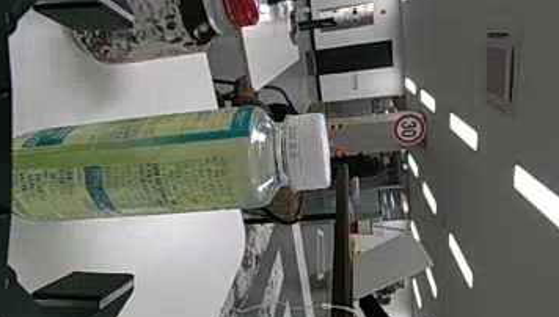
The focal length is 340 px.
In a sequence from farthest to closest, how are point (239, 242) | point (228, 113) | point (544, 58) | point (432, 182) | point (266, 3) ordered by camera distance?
point (432, 182) → point (544, 58) → point (266, 3) → point (239, 242) → point (228, 113)

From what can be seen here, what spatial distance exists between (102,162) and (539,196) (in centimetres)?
372.1

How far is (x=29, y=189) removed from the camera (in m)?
0.18

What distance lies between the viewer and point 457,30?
4342 mm

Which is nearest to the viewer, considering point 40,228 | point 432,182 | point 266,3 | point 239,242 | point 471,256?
point 40,228

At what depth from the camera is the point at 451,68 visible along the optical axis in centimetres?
466.1

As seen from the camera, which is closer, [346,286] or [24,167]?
[24,167]

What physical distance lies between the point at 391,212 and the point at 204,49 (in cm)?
787.3

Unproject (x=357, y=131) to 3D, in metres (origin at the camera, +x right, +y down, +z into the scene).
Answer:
(1.188, -0.421, 5.134)

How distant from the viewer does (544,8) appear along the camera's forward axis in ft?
8.68

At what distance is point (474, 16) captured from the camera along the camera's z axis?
382.7 cm

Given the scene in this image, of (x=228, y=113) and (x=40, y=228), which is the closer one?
(x=228, y=113)

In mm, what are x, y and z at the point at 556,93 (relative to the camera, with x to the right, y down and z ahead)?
(2246, -528, 2612)

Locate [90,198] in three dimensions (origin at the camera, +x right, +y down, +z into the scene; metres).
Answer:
(-0.098, 0.021, 0.182)

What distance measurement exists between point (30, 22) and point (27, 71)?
0.03 meters

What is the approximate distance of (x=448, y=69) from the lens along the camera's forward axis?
4792 millimetres

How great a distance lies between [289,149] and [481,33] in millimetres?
4482

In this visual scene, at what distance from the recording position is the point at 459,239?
5.02m

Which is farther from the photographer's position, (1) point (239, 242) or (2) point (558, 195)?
(2) point (558, 195)

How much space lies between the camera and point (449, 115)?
4876 millimetres

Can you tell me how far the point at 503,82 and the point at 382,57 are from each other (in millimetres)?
3614

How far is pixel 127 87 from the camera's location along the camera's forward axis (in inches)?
12.27

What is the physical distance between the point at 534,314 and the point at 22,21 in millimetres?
4402
